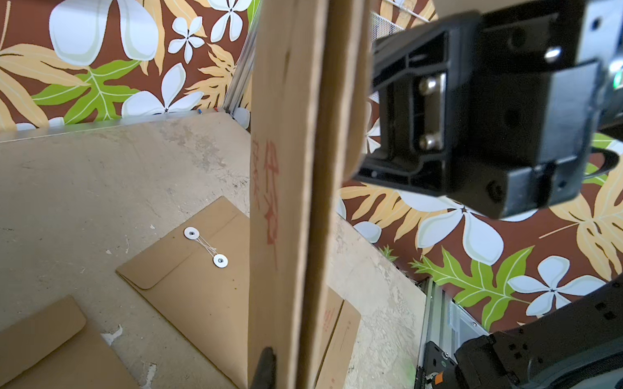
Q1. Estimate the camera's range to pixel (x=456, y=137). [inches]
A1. It's 5 in away.

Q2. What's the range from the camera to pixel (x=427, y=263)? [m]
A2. That's 0.75 m.

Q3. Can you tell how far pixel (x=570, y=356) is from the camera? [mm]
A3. Estimated at 348 mm.

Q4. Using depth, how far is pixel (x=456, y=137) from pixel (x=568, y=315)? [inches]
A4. Just about 15 in.

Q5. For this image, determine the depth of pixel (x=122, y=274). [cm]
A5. About 33 cm.

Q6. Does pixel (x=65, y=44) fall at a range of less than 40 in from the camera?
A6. yes

